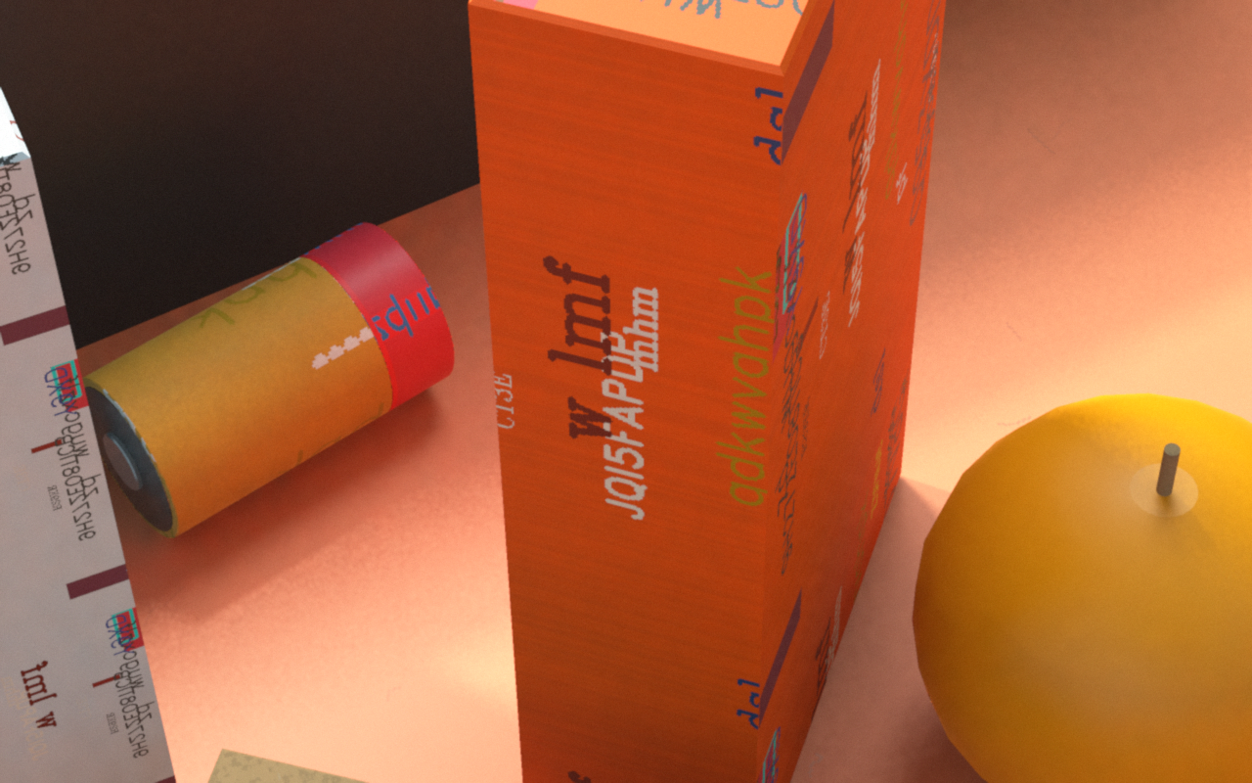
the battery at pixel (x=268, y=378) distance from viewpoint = 540 millimeters
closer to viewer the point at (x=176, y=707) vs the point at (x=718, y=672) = The point at (x=718, y=672)
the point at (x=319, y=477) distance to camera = 563 millimeters
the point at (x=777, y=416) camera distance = 414 millimeters
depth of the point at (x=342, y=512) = 558 millimeters
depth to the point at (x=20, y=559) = 435 millimeters
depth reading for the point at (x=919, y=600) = 495 millimeters
